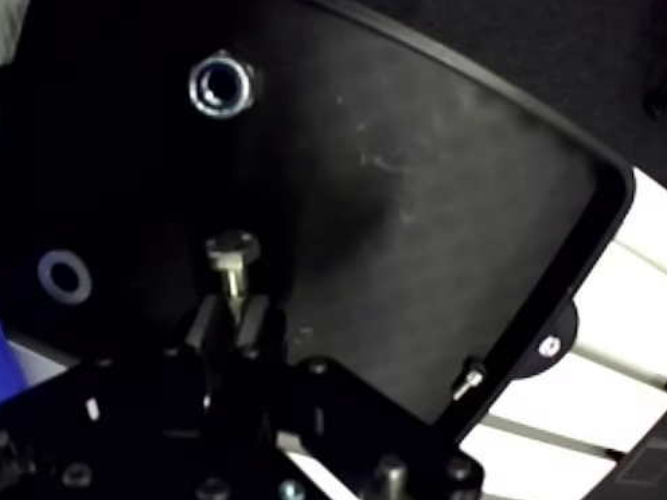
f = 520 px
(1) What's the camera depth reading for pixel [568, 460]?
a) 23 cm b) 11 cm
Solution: a) 23 cm
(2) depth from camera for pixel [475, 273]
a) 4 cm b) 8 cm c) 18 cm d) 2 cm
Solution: c) 18 cm
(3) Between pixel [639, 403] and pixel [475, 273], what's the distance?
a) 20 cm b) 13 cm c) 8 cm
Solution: b) 13 cm
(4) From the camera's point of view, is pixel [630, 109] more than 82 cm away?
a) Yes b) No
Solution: a) Yes
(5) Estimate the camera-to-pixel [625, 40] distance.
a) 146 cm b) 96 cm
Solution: b) 96 cm
